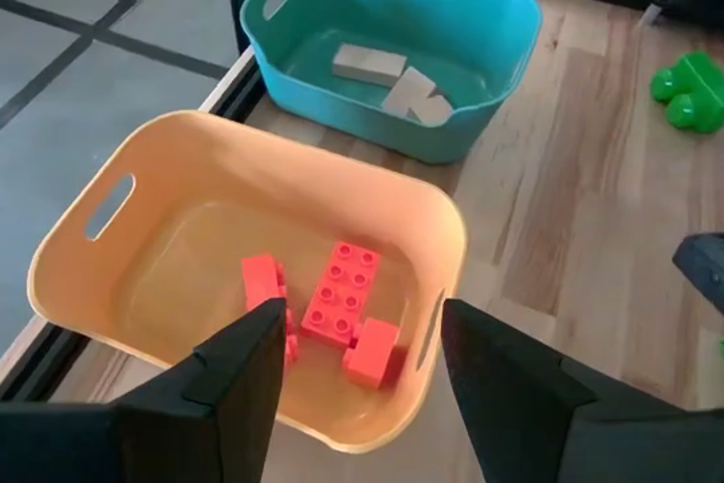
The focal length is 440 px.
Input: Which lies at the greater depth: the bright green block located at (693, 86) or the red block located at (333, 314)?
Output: It would be the bright green block.
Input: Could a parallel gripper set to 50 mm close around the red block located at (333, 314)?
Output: Yes.
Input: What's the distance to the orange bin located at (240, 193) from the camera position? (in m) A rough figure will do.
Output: 0.31 m or so.
